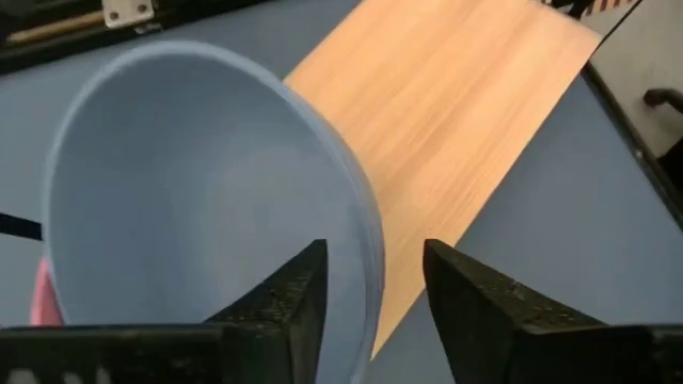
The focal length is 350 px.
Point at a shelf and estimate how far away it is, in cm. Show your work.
Pixel: (459, 118)
Endpoints: (300, 63), (488, 196)
Size in the image = sqrt((488 - 300)**2 + (196 - 63)**2) = 230 px
Real size ~ 19.5 cm
Depth = focal length * real size / size in the image = 350 * 19.5 / 230 = 29.7 cm
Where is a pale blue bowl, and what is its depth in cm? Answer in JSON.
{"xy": [193, 181], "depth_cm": 17.8}
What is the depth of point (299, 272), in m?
0.080
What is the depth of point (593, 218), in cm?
28.9
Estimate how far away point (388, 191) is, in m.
0.267
